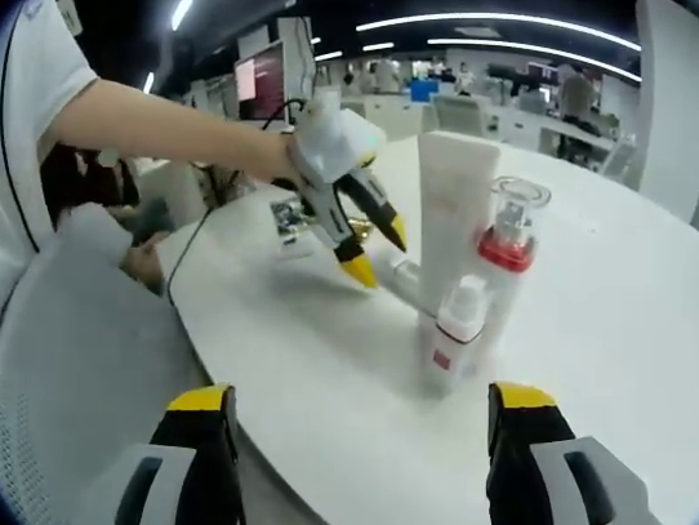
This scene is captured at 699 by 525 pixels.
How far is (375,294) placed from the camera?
0.32 m

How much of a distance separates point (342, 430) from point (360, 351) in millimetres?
84

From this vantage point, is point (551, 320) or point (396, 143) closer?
point (551, 320)

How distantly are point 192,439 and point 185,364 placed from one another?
25.4 cm

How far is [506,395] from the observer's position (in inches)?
3.25

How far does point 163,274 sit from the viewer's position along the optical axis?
0.41 meters

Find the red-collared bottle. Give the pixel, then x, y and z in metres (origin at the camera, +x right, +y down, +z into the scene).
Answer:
(508, 262), at (0.100, 0.000, 0.151)

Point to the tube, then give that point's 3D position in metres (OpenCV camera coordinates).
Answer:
[454,230], at (0.075, -0.023, 0.184)

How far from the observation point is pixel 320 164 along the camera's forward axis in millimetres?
236

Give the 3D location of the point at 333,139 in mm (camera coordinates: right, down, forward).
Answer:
(-15, -105, 219)

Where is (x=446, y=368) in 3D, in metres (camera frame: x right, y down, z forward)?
(0.071, 0.078, 0.182)

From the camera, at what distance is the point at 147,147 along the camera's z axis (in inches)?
9.19

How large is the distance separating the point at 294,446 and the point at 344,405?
5.8 cm

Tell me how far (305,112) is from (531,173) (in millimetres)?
707

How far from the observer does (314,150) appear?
0.23 metres

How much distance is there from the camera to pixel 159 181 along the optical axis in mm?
1454

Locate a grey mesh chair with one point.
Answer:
(70, 383)

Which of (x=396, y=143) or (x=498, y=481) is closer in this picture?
(x=498, y=481)

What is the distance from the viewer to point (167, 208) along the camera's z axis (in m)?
1.54

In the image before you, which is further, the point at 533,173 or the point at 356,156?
the point at 533,173

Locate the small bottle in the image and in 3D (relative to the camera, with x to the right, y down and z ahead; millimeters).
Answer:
(454, 338), at (67, 49, 162)
